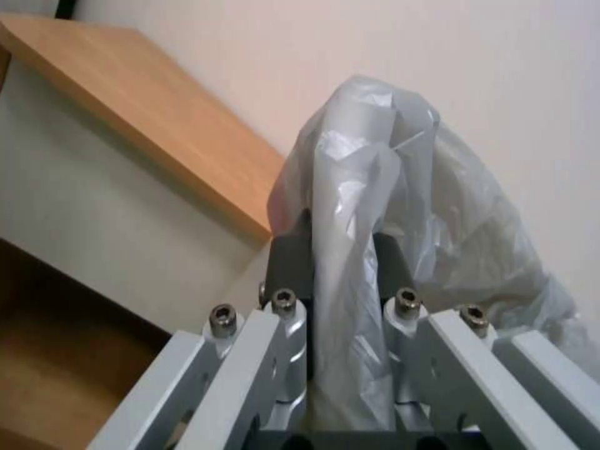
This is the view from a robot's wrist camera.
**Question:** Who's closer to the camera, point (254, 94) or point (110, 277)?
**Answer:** point (110, 277)

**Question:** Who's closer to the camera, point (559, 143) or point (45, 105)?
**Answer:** point (45, 105)

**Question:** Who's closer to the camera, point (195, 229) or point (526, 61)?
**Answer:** point (195, 229)

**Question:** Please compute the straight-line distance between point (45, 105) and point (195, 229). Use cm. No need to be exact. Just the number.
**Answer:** 16

